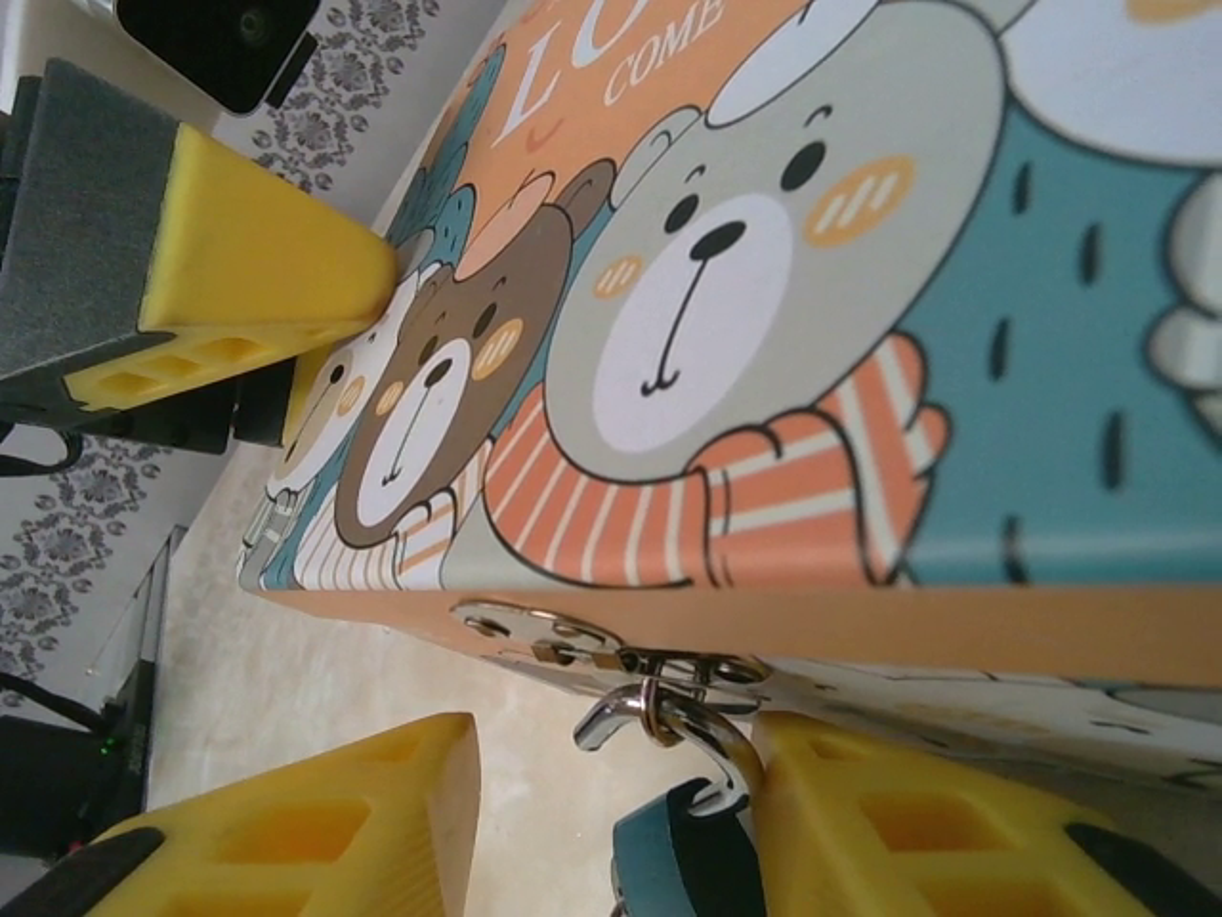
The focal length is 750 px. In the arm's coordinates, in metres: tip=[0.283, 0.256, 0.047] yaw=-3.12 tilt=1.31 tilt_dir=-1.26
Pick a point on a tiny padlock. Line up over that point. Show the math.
Tiny padlock: at (692, 862)
Where the gripper would land: (694, 778)
Gap right in the picture ~ 0.001 m
Gap up in the picture ~ -0.011 m
Picture right, in the arm's axes = (cos(yaw), sin(yaw)) = (cos(-3.12), sin(-3.12)) = (-1.000, -0.022)
Picture up, in the arm's axes = (-sin(yaw), cos(yaw)) = (0.022, -1.000)
Move = gap right * picture right + gap up * picture up = 0.001 * (-1.000, -0.022) + (-0.011) * (0.022, -1.000) = (-0.001, 0.011) m
New position = tip + move = (0.283, 0.256) + (-0.001, 0.011) = (0.282, 0.267) m
Length of the move = sqrt((-0.001)**2 + 0.011**2) = 0.011 m
Lined up already (within 0.02 m)? 0.011 < 0.02, so yes
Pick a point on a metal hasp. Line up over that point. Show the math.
Metal hasp: at (575, 640)
Where the gripper would land: (694, 778)
Gap right in the picture ~ 0.016 m, after correcting for the viewing angle (in raw pixels, the point is left of the landing spot)
Gap up in the picture ~ 0.001 m
Picture right, in the arm's axes = (cos(yaw), sin(yaw)) = (cos(-3.12), sin(-3.12)) = (-1.000, -0.022)
Picture up, in the arm's axes = (-sin(yaw), cos(yaw)) = (0.022, -1.000)
Move = gap right * picture right + gap up * picture up = 0.016 * (-1.000, -0.022) + 0.001 * (0.022, -1.000) = (-0.016, -0.001) m
New position = tip + move = (0.283, 0.256) + (-0.016, -0.001) = (0.267, 0.255) m
Length of the move = sqrt((-0.016)**2 + (-0.001)**2) = 0.016 m
Lined up already (within 0.02 m)? 0.016 < 0.02, so yes
